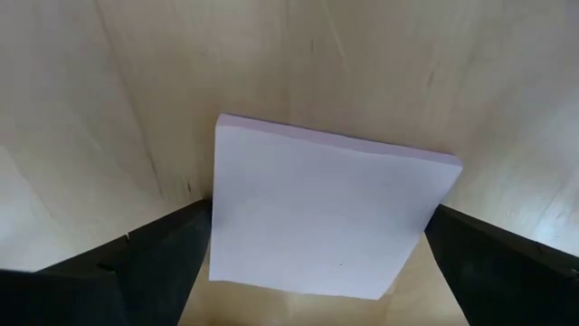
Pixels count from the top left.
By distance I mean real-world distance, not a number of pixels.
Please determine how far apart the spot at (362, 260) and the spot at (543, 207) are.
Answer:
68mm
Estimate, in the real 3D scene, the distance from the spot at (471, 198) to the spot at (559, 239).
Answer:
47mm
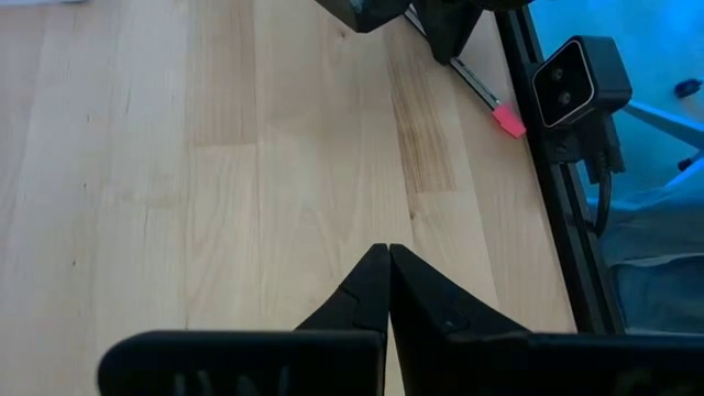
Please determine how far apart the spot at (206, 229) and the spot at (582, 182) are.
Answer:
248mm
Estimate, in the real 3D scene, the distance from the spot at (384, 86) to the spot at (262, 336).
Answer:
242mm
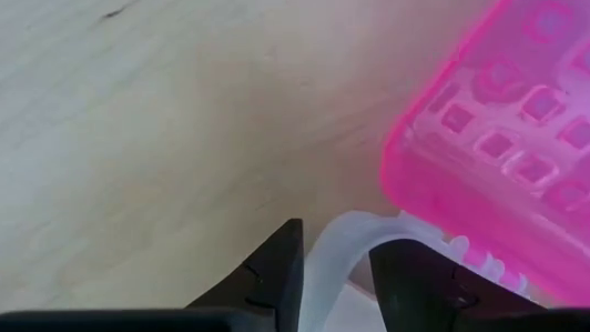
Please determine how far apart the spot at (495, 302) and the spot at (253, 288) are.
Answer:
42mm
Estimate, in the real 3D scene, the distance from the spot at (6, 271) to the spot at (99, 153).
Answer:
47mm
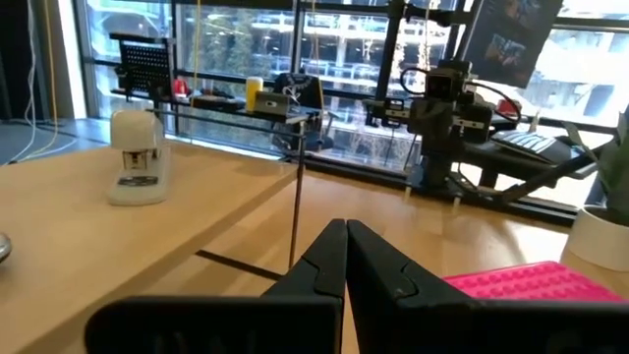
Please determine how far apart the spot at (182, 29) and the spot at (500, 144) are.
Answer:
3804mm
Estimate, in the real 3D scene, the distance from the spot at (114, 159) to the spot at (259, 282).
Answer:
203mm
